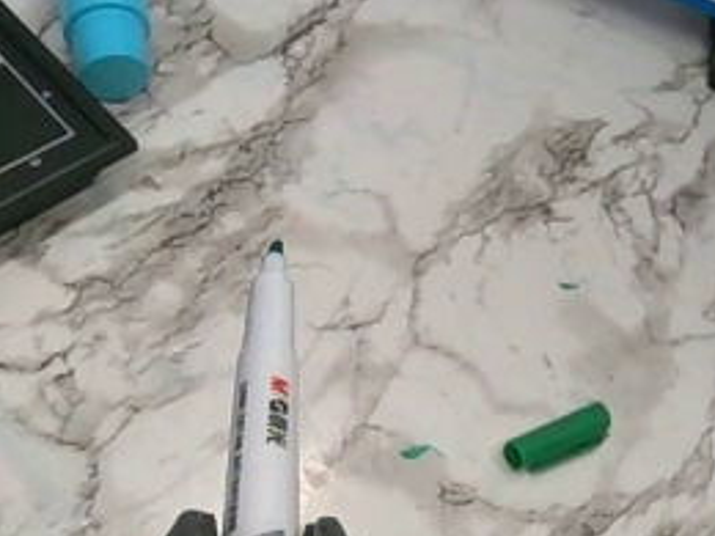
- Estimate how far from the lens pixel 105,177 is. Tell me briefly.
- In this image, the depth of pixel 105,177 is roughly 38 centimeters.
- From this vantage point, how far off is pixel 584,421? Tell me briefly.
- Along the camera's viewing axis, pixel 584,421 is 38 centimeters out.
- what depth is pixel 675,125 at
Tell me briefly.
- The range from the camera to pixel 675,125 is 50 centimeters.
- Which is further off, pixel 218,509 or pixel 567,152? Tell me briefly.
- Given pixel 218,509 and pixel 567,152, the farther one from the lens is pixel 567,152.
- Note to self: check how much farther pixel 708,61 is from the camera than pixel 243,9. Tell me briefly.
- The range offset of pixel 708,61 beyond pixel 243,9 is 8 centimeters.
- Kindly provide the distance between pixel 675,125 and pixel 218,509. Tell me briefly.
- Taking depth into account, pixel 675,125 and pixel 218,509 are 29 centimeters apart.
